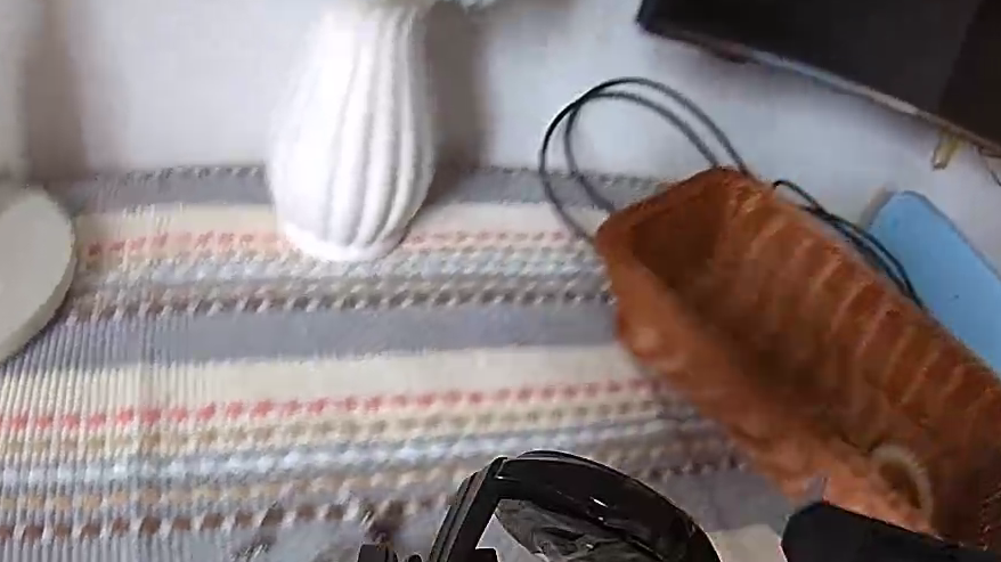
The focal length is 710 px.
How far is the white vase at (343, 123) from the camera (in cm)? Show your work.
Physical size: about 8.1 cm
Opposite edges: (275, 116), (433, 134)
Size in the image = sqrt((433 - 275)^2 + (134 - 116)^2) = 159 px
Depth = focal length * physical size / size in the image = 710 * 8.1 / 159 = 36.2 cm
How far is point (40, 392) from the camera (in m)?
0.295
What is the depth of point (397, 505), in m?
0.296
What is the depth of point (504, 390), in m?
0.352
